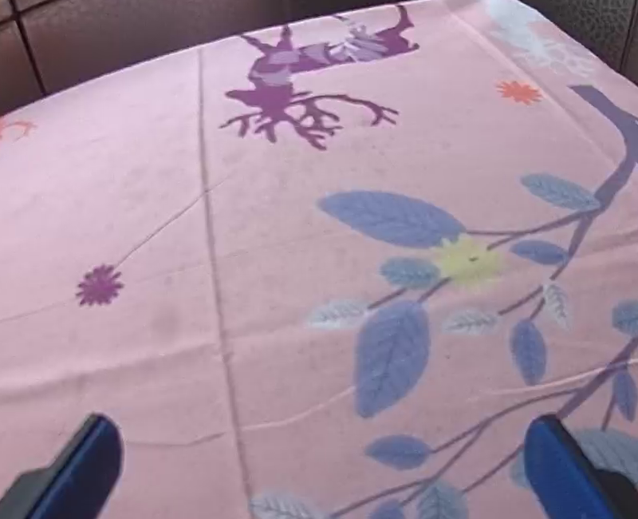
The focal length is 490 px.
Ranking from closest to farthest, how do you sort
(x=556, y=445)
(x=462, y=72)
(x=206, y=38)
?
(x=556, y=445), (x=462, y=72), (x=206, y=38)

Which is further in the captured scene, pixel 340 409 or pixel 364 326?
pixel 364 326

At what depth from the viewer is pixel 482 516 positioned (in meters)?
0.144

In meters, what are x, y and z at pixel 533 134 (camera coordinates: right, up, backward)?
(0.134, 0.080, -0.281)

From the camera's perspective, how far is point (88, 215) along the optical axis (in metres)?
0.261

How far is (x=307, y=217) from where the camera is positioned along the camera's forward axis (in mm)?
243

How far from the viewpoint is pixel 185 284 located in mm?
219

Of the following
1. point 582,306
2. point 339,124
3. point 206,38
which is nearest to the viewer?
point 582,306

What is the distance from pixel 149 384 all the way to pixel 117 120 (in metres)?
0.229

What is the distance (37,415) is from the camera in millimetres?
177

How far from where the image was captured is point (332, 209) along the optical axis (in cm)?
24.5

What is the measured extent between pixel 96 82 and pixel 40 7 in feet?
0.743

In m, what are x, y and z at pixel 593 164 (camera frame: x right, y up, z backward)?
(0.165, 0.060, -0.260)

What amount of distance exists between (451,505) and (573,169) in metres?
0.203

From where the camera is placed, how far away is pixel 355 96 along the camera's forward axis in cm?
32.2

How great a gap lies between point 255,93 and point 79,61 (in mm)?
378

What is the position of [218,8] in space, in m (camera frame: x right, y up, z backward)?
(-0.143, 0.362, -0.632)

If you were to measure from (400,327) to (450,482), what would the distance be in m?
0.066

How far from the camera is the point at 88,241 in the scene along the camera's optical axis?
0.245m

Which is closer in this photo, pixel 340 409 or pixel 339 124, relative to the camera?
pixel 340 409

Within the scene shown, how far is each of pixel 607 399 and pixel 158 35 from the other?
2.176 feet

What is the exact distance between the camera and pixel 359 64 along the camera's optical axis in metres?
0.357
